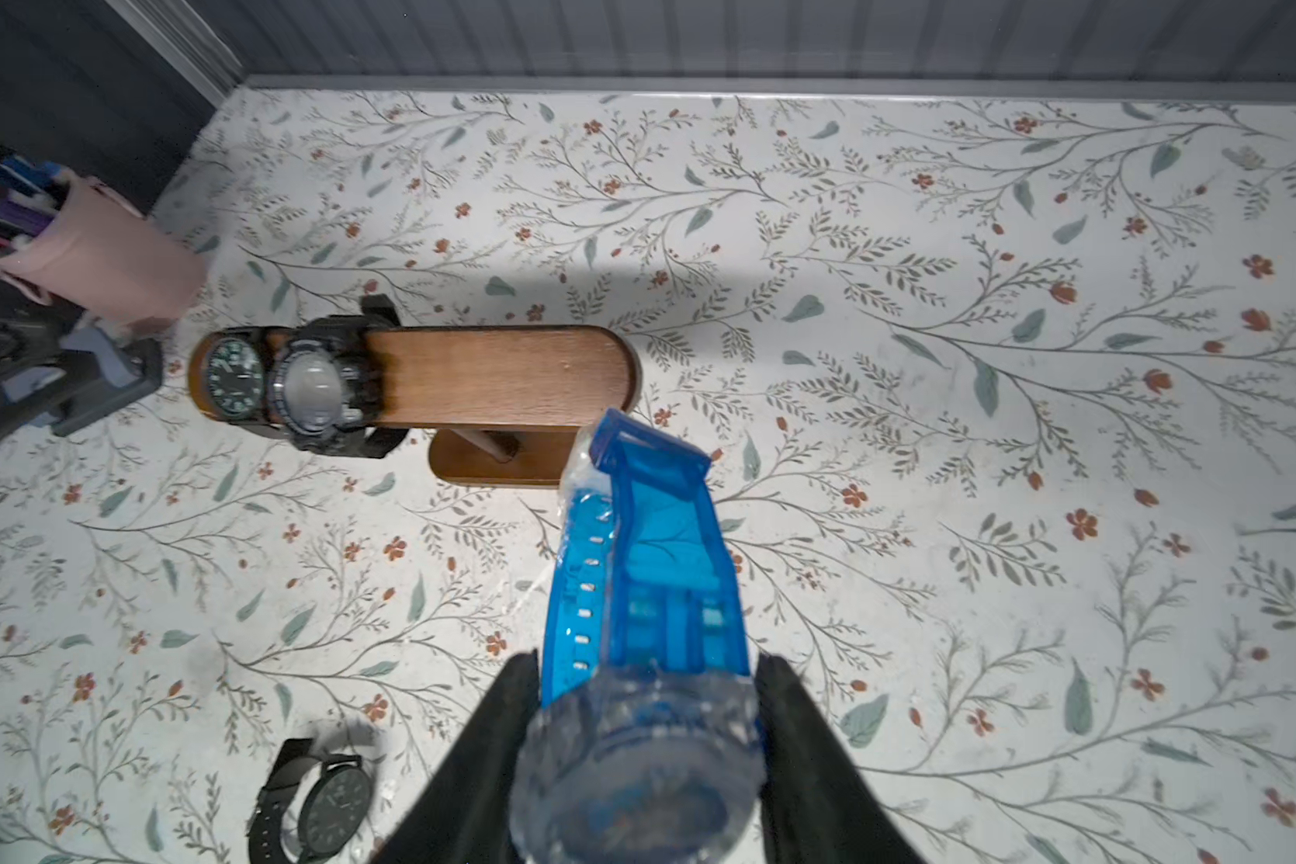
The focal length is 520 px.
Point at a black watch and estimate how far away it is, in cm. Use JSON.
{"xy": [336, 803], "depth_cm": 31.0}
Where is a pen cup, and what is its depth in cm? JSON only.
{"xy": [98, 257], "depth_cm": 44.8}
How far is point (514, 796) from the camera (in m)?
0.06
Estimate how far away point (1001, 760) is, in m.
0.28
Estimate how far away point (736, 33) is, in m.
0.49
